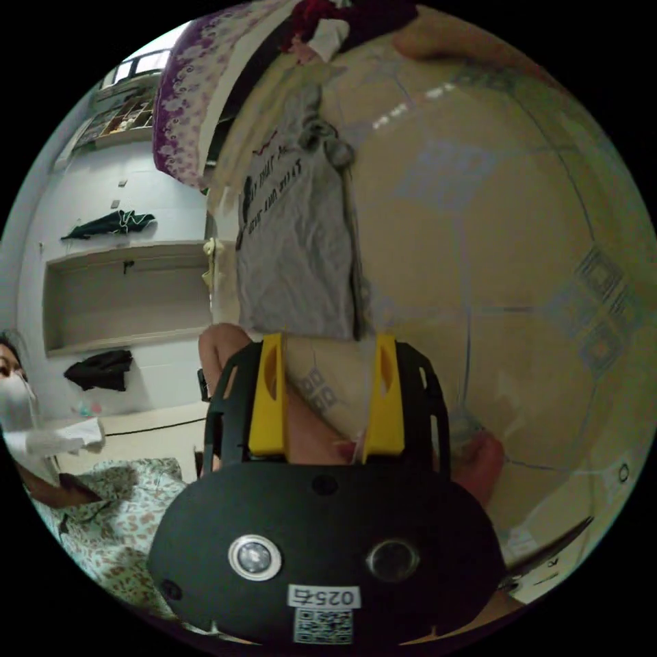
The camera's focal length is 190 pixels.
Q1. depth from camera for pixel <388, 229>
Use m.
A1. 0.162m

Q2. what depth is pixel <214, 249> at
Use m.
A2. 1.424m

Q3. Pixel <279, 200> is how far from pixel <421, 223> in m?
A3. 0.291m

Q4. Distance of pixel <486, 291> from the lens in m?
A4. 0.106m

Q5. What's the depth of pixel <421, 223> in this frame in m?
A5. 0.136m

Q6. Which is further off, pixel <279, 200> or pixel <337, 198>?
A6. pixel <279, 200>

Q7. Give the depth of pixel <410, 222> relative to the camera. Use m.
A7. 0.144m

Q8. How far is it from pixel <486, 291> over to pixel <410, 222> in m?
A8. 0.086m

